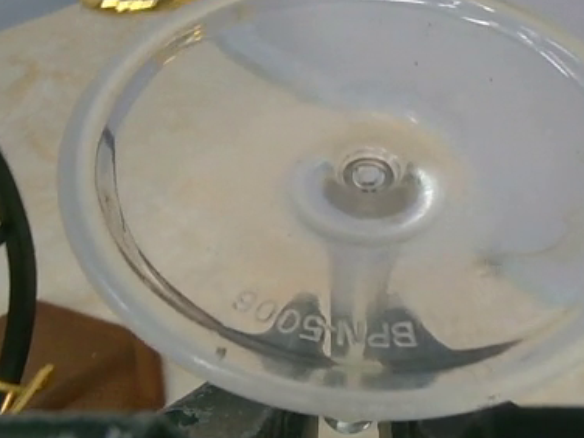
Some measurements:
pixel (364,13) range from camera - 0.149 meters.
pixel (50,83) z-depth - 0.592 meters.
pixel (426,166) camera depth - 0.130 meters.
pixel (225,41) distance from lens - 0.145 meters.
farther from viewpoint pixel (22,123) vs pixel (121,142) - Pixel (22,123).
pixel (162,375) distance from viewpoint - 0.384 meters.
